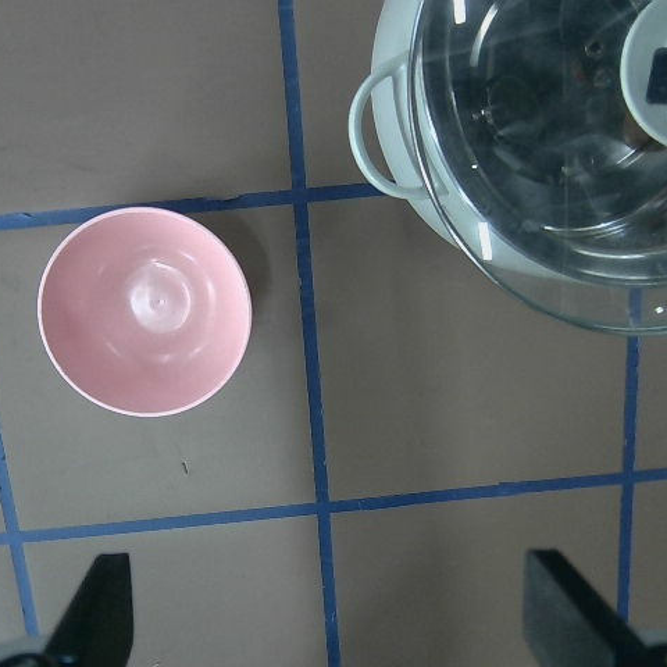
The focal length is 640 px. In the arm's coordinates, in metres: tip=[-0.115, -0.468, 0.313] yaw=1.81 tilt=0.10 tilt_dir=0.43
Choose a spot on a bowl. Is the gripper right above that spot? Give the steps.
Bowl: at (145, 299)
Where the gripper would land: (281, 326)
Error right in the image ≈ -0.095 m
Error up in the image ≈ 0.022 m
Image right, in the arm's axes = (cos(yaw), sin(yaw)) = (cos(1.81), sin(1.81)) = (-0.237, 0.972)
Image up, in the arm's axes = (-sin(yaw), cos(yaw)) = (-0.972, -0.237)
Move = error right · image right + error up · image up = -0.095 · (-0.237, 0.972) + 0.022 · (-0.972, -0.237) = (0.001, -0.098) m
New position = tip + move = (-0.115, -0.468) + (0.001, -0.098) = (-0.114, -0.566) m
Length of the move = √(0.001² + (-0.098)²) = 0.098 m
Lined up (within 0.02 m)? 0.098 ≥ 0.02, so no
